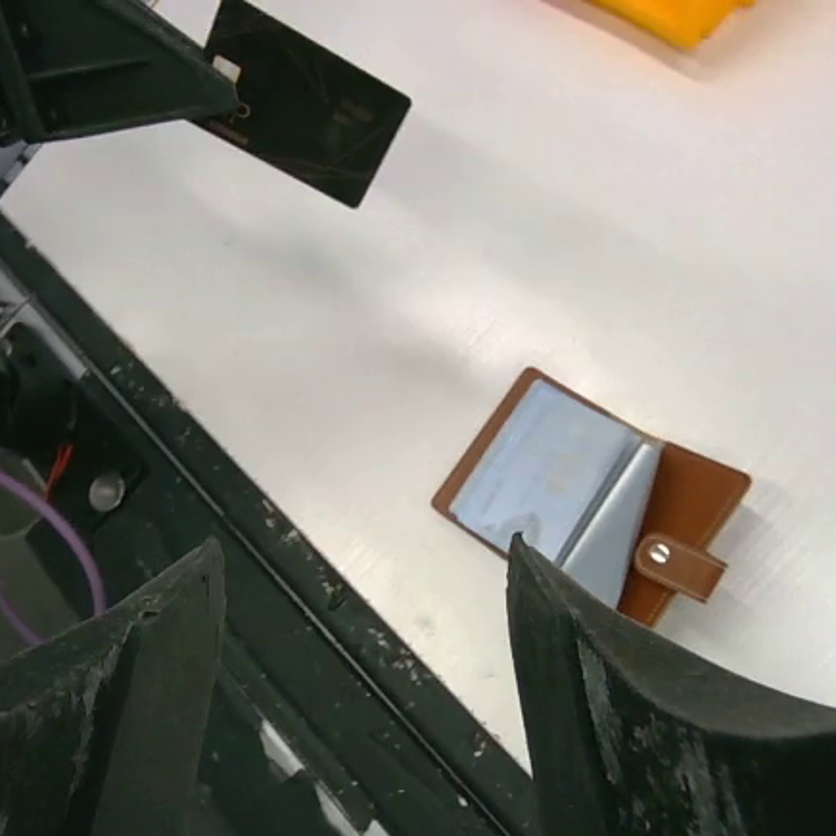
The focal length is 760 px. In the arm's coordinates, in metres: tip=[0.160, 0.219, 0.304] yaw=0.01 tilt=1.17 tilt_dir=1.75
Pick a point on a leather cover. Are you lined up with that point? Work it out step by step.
Leather cover: pixel (698, 489)
Going straight down, the gripper lands at: (575, 629)
Offset right in the picture: about 0.070 m
Offset up in the picture: about 0.062 m
Picture right, in the arm's axes = (cos(yaw), sin(yaw)) = (cos(0.01), sin(0.01)) = (1.000, 0.010)
Picture up, in the arm's axes = (-sin(yaw), cos(yaw)) = (-0.010, 1.000)
Move = offset right * picture right + offset up * picture up = 0.070 * (1.000, 0.010) + 0.062 * (-0.010, 1.000) = (0.069, 0.063) m
Goal = tip + move = (0.160, 0.219) + (0.069, 0.063) = (0.229, 0.282) m
Length of the move = sqrt(0.069^2 + 0.063^2) = 0.093 m
Lined up (within 0.02 m)? 0.093 >= 0.02, so no
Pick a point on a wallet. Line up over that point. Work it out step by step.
Wallet: pixel (616, 503)
Going straight down, the gripper lands at: (575, 629)
Offset right in the picture: about 0.029 m
Offset up in the picture: about 0.065 m
Picture right, in the arm's axes = (cos(yaw), sin(yaw)) = (cos(0.01), sin(0.01)) = (1.000, 0.010)
Picture up, in the arm's axes = (-sin(yaw), cos(yaw)) = (-0.010, 1.000)
Move = offset right * picture right + offset up * picture up = 0.029 * (1.000, 0.010) + 0.065 * (-0.010, 1.000) = (0.028, 0.065) m
Goal = tip + move = (0.160, 0.219) + (0.028, 0.065) = (0.188, 0.284) m
Length of the move = sqrt(0.028^2 + 0.065^2) = 0.071 m
Lined up before the move (within 0.02 m)? 0.071 >= 0.02, so no
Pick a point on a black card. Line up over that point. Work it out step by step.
Black card: pixel (315, 116)
Going straight down, the gripper lands at: (575, 629)
Offset right in the picture: about -0.065 m
Offset up in the picture: about 0.202 m
Picture right, in the arm's axes = (cos(yaw), sin(yaw)) = (cos(0.01), sin(0.01)) = (1.000, 0.010)
Picture up, in the arm's axes = (-sin(yaw), cos(yaw)) = (-0.010, 1.000)
Move = offset right * picture right + offset up * picture up = -0.065 * (1.000, 0.010) + 0.202 * (-0.010, 1.000) = (-0.067, 0.201) m
Goal = tip + move = (0.160, 0.219) + (-0.067, 0.201) = (0.093, 0.420) m
Length of the move = sqrt((-0.067)^2 + 0.201^2) = 0.212 m
Lined up before the move (within 0.02 m)? 0.212 >= 0.02, so no
